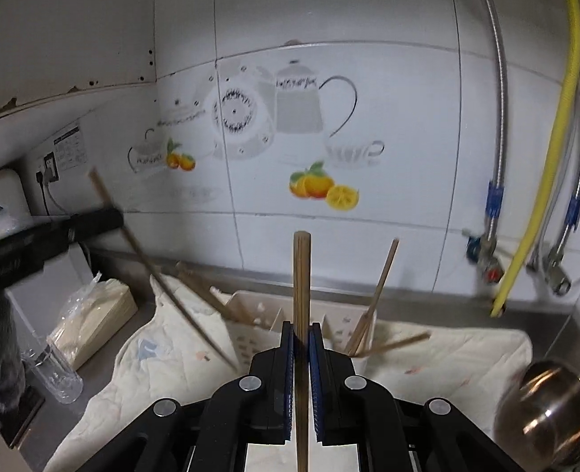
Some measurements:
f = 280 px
If I'm looking through this camera, how far away is point <170, 422>?
=> 58 millimetres
Tell me the distance from the camera to point <208, 271>.
=> 494 millimetres
distance from point <317, 202> to point <129, 109>?
=> 391 millimetres
Are the camera and point <279, 40> more than 600 millimetres apart? (Y/N)
=> N
distance from camera to point <317, 202>?
=> 390 millimetres
Not the pixel distance, the real one: how far is point <161, 271> from point <519, 355>?
=> 708 millimetres
Looking at this photo, is point <129, 109> farther from the camera than point <519, 355>? (Y/N)
=> Y
